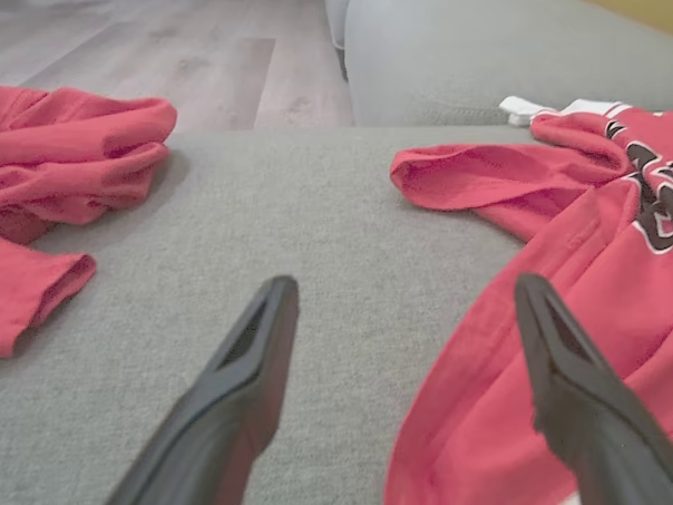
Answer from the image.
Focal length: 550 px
**Question:** Depth of the spot at <107, 55> from the viewer in cm? Leave out the unit.
**Answer:** 207.2

**Question:** what is distance of the spot at <611, 401> to the camera
(in cm) Leave out the unit.
**Answer:** 7.1

**Question:** From the camera, how far is the spot at <611, 416> in cm? Leave out the unit.
**Answer:** 7.0

**Question:** Hey, which is nearer the camera, the spot at <415, 35> or the spot at <578, 124>?
**Answer:** spot at <578, 124>

**Question:** From the camera, how far is the spot at <415, 10> in cm? Leave out the unit.
**Answer:** 97.3

**Question:** Need depth of the spot at <354, 138> from the camera. (in cm) Leave out the unit.
**Answer:** 40.6

**Question:** What's the spatial distance between the spot at <578, 124> and the spot at <611, 416> in cm? Leave out the unit.
**Answer:** 38.0

**Question:** What's the length of the vector from the spot at <611, 401> to the spot at <107, 55> in cm? Leave out the unit.
**Answer:** 230.2

